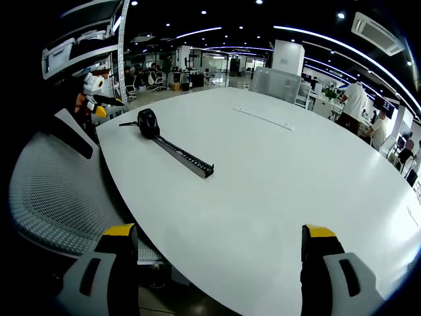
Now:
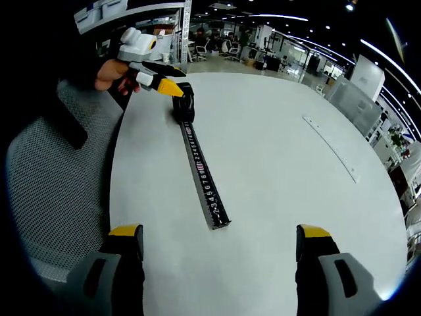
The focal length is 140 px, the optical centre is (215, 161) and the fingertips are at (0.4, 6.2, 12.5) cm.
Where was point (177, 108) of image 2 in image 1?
[145, 129]
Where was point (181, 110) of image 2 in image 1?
[150, 128]
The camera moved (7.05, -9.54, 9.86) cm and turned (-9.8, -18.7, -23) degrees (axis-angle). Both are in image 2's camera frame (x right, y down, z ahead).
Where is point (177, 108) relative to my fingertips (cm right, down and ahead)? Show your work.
In image 1: (145, 129)
Lens distortion: too large to triangulate
Depth ≈ 29.2 cm
Right of the camera ≈ -8.7 cm
Down from the camera ≈ -11.9 cm
Offset = (right, down, depth) - fingertips = (-8.7, -11.9, 29.2) - (0.4, 6.2, 12.5) = (-9.1, -18.1, 16.7) cm
Is that point where the fingertips would close? no
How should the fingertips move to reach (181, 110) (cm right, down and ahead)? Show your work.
In image 1: (150, 128)
Lens distortion: too large to triangulate
Depth ≈ 28.5 cm
Right of the camera ≈ -7.4 cm
Down from the camera ≈ -11.2 cm
Offset = (right, down, depth) - fingertips = (-7.4, -11.2, 28.5) - (0.4, 6.2, 12.5) = (-7.8, -17.4, 16.0) cm
Is that point where the fingertips would close? no
